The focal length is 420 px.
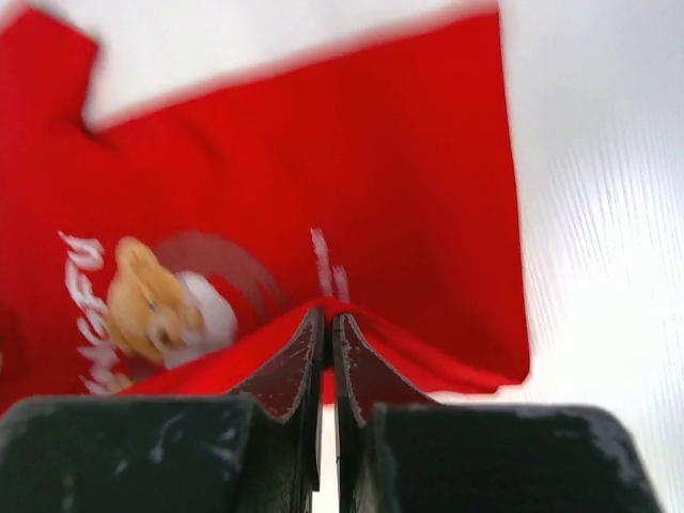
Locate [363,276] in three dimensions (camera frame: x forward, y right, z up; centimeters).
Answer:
(28.8, 1.5, -1.1)

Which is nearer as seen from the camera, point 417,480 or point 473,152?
point 417,480

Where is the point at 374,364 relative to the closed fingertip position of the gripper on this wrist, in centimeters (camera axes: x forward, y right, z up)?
(-5.5, 1.1, -0.3)

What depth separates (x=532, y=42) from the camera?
0.268 m

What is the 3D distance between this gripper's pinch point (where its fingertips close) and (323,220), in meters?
0.146

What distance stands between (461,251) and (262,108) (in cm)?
16.8

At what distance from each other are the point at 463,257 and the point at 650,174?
4.85 inches

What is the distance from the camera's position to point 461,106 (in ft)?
0.897

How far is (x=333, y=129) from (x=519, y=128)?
12.4 centimetres

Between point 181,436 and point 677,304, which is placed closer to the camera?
point 181,436

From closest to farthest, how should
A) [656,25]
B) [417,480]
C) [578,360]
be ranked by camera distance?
1. [417,480]
2. [656,25]
3. [578,360]

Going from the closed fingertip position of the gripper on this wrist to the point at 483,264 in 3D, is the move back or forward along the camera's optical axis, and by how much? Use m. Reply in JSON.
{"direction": "forward", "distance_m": 0.132}

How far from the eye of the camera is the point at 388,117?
0.276 metres

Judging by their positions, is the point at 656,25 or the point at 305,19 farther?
the point at 305,19

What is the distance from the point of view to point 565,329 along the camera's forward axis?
0.287 meters

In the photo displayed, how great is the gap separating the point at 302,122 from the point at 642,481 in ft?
0.922

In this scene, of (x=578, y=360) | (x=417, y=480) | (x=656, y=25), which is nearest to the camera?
(x=417, y=480)

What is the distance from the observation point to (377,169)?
27.8 centimetres

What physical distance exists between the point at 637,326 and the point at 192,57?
1.238ft

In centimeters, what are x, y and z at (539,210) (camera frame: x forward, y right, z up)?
(28.2, 13.4, 3.4)

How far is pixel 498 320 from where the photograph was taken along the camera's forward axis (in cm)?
28.6

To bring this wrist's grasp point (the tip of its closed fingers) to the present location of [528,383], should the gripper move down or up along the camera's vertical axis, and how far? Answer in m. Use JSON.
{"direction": "down", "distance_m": 0.068}

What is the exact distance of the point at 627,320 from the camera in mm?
272

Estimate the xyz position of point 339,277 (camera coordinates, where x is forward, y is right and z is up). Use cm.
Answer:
(28.9, -0.2, -1.2)

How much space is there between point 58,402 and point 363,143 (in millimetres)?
262

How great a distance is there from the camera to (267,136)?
28.9cm

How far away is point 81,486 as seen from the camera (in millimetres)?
30
